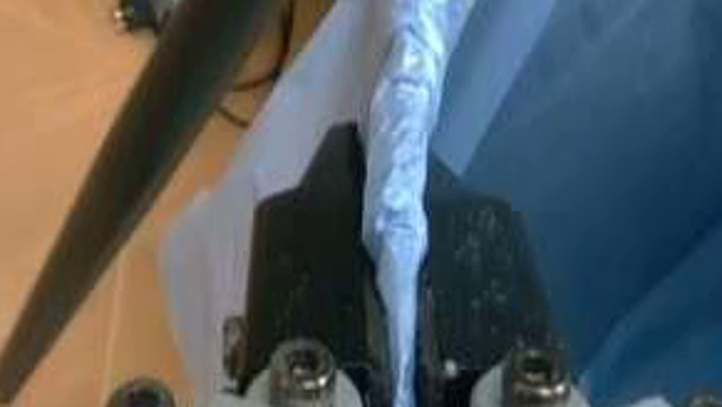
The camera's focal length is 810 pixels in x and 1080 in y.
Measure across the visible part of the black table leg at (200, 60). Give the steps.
True size ≈ 4.5 cm
Edge pixels: (158, 37), (230, 77)
Size in pixels = √((230 - 158)² + (77 - 37)²) = 82 px
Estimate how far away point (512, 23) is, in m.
0.165
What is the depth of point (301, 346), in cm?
8.8
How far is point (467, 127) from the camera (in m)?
0.177
